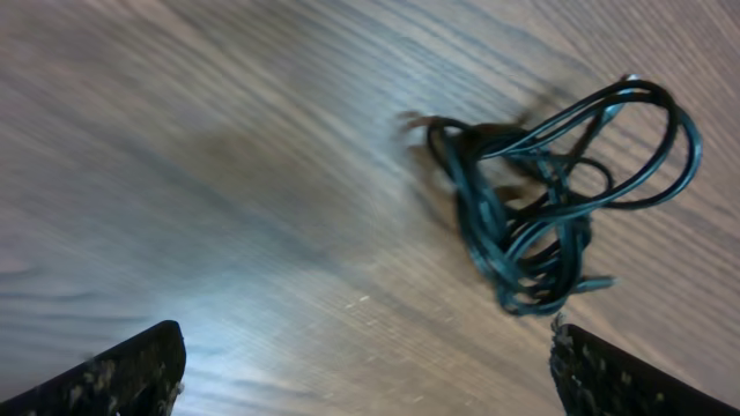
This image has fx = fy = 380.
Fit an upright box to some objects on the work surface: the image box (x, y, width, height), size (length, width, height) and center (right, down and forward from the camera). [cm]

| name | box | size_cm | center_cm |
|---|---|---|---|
| black cable bundle | [427, 80, 275, 235] | [13.6, 12.8, 6.5] | [10.1, 0.2, 21.9] |

